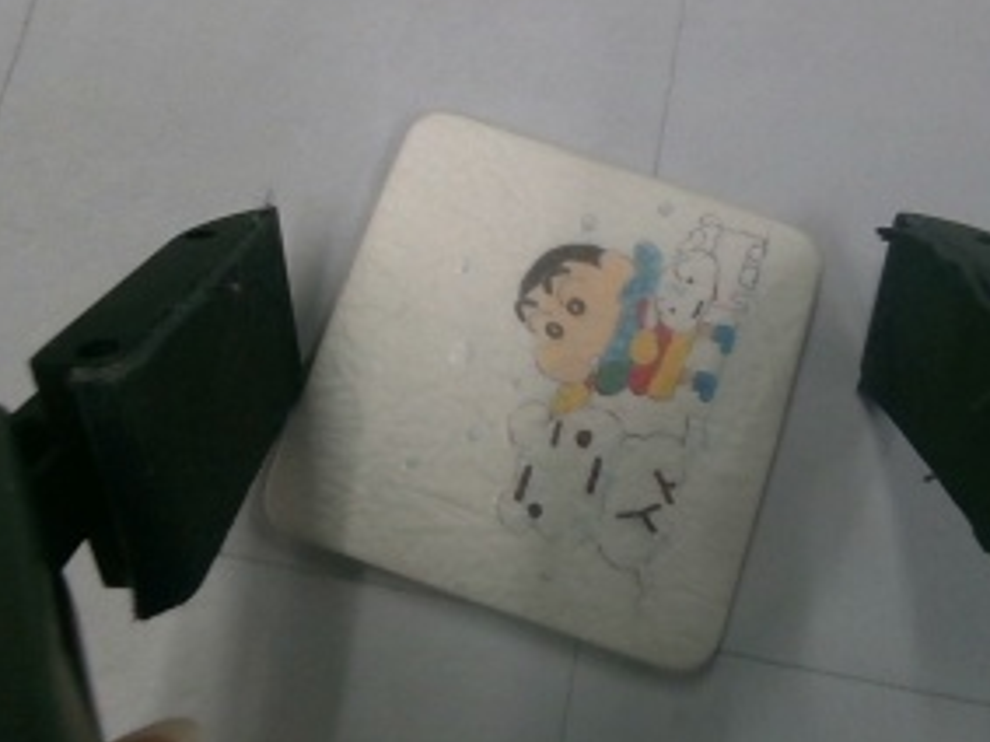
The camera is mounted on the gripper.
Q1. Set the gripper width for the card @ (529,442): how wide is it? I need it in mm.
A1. 61

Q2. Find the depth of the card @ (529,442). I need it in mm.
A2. 100

